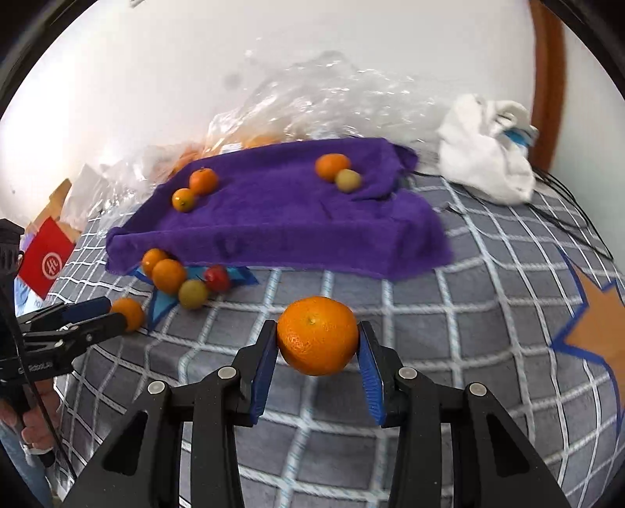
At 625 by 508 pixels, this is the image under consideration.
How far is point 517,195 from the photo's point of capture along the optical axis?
0.624 feet

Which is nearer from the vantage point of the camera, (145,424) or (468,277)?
(145,424)

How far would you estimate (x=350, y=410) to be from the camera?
113 millimetres

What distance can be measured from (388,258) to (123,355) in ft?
0.76

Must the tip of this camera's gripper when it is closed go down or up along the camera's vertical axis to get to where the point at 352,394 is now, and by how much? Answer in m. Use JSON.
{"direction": "down", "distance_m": 0.035}

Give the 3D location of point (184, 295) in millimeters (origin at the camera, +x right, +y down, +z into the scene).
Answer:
(-104, 23, 167)

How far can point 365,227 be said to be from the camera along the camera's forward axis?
6.31 inches

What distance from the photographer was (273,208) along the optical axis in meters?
0.25

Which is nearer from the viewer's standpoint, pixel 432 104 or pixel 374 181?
pixel 374 181

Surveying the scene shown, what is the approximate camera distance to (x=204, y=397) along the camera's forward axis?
61 millimetres

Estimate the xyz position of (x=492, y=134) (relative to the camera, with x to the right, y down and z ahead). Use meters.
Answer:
(0.211, -0.160, 0.201)

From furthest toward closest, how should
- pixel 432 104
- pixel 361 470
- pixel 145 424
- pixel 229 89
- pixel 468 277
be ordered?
pixel 229 89, pixel 432 104, pixel 468 277, pixel 361 470, pixel 145 424

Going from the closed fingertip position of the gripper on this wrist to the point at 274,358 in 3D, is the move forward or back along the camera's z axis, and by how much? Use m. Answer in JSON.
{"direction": "back", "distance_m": 0.029}

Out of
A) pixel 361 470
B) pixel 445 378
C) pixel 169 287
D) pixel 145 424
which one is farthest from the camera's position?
pixel 169 287

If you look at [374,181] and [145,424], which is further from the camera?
[374,181]

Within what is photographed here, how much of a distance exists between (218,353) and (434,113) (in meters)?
0.45

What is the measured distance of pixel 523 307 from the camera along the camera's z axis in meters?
0.12

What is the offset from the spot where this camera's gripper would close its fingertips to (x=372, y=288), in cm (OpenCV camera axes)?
(3.7, -2.0, 3.7)

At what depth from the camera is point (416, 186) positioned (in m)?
0.25

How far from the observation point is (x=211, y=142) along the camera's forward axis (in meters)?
0.40

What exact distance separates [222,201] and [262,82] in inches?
10.57

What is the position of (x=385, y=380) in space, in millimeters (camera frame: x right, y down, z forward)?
(23, 40, 74)

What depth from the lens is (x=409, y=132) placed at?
13.34 inches

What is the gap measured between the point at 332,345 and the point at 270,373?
0.03 metres

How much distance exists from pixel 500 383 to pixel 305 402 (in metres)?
0.12

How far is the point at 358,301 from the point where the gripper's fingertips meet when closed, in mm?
44

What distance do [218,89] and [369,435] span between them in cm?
56.7
